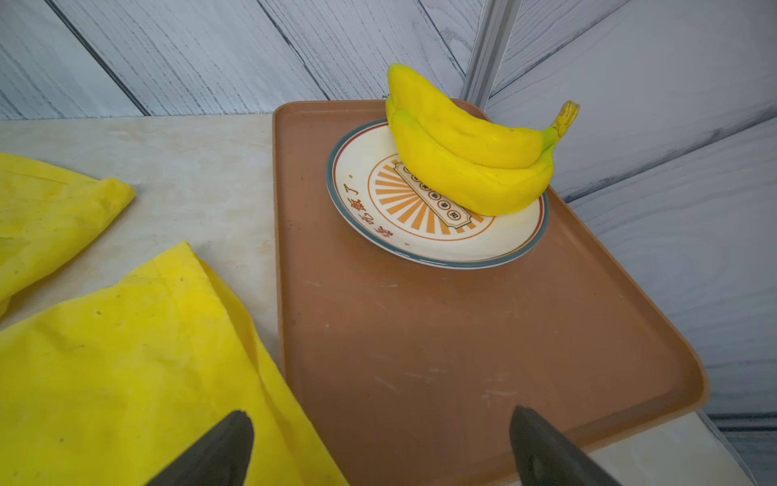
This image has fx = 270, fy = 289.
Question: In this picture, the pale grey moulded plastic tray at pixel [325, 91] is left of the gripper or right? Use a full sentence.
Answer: There isn't a pale grey moulded plastic tray in this view.

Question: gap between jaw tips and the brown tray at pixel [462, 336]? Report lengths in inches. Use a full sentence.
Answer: Measured from the fingertips, the brown tray at pixel [462, 336] is 4 inches away.

